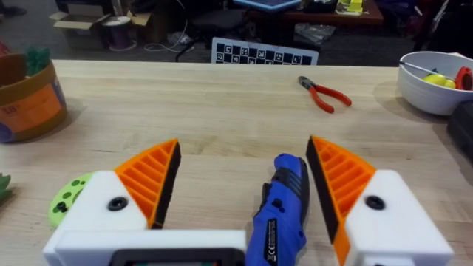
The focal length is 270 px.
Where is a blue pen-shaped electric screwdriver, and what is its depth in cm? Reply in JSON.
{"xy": [278, 240], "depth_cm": 25.7}
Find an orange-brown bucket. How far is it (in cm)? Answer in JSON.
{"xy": [33, 108], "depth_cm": 41.4}
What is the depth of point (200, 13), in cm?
255.8
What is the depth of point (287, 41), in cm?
280.7
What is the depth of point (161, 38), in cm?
328.3
